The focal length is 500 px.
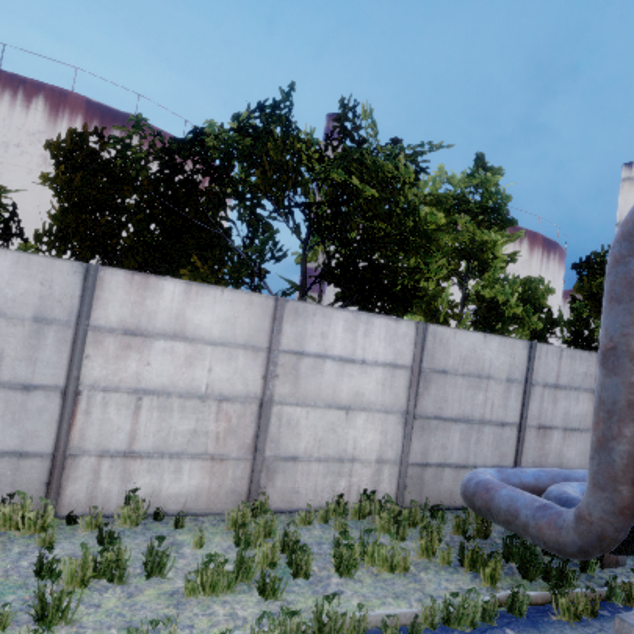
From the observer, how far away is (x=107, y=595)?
18.6 ft

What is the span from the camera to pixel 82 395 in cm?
791

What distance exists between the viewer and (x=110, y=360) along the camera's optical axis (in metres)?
8.05

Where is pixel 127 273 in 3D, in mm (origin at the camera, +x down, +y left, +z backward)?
(-663, 2848, -8163)

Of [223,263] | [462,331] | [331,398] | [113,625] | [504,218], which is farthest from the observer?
[504,218]

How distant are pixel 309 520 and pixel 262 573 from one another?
260cm

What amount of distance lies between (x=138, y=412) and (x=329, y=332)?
3391mm

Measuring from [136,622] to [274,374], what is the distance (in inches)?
169

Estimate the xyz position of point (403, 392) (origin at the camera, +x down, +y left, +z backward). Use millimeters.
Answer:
(1499, -1748, -9749)

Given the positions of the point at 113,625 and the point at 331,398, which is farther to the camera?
the point at 331,398

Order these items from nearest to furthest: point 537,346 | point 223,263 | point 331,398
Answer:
point 331,398 < point 537,346 < point 223,263

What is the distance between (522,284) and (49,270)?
1507 centimetres

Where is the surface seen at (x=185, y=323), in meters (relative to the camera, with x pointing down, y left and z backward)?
(0.11, 2.06, -8.42)

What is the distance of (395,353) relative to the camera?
9.71 m

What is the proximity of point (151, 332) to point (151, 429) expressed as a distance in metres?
1.52

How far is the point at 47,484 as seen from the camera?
7.74 metres

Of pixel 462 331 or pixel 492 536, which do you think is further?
pixel 462 331

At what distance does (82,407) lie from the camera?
7.91 meters

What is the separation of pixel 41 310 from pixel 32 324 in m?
0.23

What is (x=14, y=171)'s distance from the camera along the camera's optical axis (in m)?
63.5

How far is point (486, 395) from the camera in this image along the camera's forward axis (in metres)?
10.3

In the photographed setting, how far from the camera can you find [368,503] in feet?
29.5

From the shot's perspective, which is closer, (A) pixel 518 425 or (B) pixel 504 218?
(A) pixel 518 425
